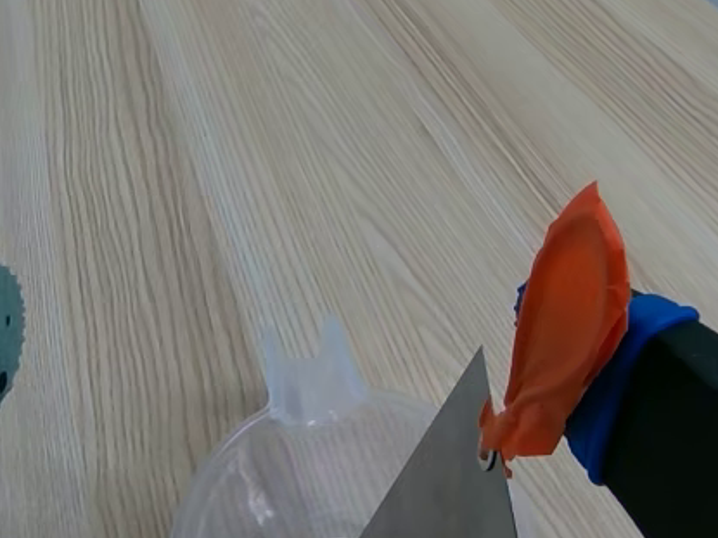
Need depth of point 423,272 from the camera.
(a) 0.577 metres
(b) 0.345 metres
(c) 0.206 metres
b
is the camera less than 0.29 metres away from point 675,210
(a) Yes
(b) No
b
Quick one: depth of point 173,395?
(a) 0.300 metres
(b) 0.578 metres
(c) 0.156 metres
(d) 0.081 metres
a
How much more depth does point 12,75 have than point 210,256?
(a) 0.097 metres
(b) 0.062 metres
a
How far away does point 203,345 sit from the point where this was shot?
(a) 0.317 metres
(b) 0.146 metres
a
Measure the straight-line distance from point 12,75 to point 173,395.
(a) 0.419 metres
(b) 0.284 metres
b
